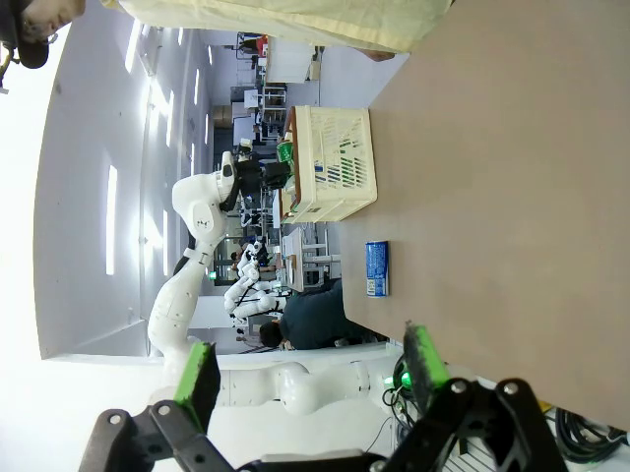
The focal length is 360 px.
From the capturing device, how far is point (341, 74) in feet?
12.338

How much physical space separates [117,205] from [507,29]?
3.468 meters

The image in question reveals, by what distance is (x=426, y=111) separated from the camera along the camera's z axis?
0.609 metres

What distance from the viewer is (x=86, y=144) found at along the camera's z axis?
243.4 cm

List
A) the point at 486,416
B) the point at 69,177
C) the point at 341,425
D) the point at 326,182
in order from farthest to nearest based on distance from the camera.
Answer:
the point at 69,177 → the point at 341,425 → the point at 326,182 → the point at 486,416

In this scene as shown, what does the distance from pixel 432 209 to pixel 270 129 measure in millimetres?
5061

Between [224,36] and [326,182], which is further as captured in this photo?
[224,36]

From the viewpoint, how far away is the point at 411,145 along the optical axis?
682 millimetres

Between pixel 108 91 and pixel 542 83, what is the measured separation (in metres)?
3.491

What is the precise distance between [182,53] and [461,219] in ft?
18.085

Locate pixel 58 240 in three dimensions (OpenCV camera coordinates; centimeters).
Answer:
(-183.7, -1.4, 207.5)

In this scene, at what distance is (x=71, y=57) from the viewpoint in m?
2.021

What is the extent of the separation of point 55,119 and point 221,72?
373.7cm

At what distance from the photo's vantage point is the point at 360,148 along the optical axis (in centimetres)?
87.6

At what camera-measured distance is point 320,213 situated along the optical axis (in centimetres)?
103.4

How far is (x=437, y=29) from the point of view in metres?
0.528

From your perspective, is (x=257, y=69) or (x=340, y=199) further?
(x=257, y=69)

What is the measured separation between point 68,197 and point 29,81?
942 mm

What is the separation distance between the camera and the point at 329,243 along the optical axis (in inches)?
170.07

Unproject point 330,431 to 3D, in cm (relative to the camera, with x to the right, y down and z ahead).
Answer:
(7.1, 92.6, 157.2)

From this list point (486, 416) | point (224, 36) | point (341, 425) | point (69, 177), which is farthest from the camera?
point (224, 36)

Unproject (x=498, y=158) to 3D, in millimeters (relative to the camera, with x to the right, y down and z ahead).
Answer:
(250, -114, 433)

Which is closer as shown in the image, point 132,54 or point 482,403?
point 482,403
